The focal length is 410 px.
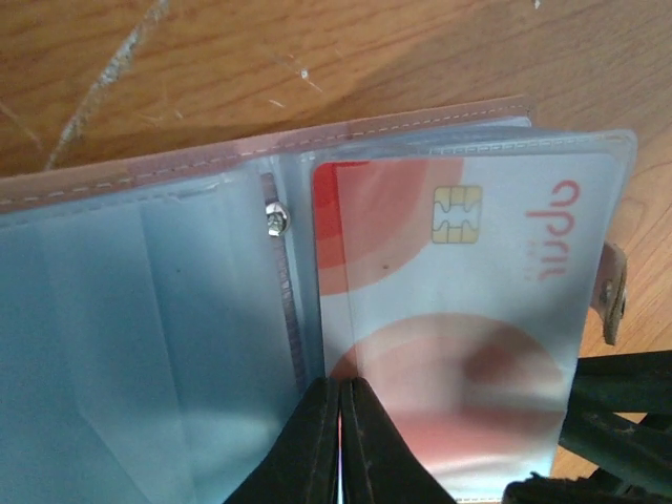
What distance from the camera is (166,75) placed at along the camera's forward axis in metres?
0.066

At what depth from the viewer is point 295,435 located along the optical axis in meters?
0.066

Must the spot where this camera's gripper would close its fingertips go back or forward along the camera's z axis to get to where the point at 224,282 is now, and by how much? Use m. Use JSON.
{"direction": "back", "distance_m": 0.020}

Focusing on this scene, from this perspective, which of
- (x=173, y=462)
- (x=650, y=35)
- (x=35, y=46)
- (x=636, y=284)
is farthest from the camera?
(x=636, y=284)

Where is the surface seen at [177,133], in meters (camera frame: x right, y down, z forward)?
(-0.026, -0.020, 0.069)

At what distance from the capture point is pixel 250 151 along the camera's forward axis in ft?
0.246

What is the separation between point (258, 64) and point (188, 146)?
0.063 ft

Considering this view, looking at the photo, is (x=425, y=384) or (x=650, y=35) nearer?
(x=425, y=384)

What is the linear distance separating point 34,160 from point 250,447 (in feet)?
0.222

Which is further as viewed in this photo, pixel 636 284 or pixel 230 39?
pixel 636 284

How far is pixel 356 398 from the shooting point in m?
0.081

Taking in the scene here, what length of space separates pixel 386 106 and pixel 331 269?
0.122ft

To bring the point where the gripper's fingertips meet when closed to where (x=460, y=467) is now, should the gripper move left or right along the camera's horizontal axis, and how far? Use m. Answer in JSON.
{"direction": "right", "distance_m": 0.030}

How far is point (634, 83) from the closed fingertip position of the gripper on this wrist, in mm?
138

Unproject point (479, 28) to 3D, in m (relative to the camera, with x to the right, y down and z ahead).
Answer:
(0.034, -0.052, 0.095)

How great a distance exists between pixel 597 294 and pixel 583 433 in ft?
0.108

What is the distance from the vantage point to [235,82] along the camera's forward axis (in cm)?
7.1

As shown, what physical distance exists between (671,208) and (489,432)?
0.144 metres

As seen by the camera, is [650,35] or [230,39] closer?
[230,39]

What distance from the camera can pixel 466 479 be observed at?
10.0cm

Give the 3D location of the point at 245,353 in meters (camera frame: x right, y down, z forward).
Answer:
(-0.017, 0.020, 0.081)

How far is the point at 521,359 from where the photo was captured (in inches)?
3.46

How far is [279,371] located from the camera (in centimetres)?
8.7

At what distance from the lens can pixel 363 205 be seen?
77mm

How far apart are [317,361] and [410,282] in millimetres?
28

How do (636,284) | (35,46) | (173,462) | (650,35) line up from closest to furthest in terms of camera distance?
(35,46) → (173,462) → (650,35) → (636,284)

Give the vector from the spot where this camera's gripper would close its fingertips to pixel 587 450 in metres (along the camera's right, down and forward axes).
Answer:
(0.060, 0.013, 0.003)
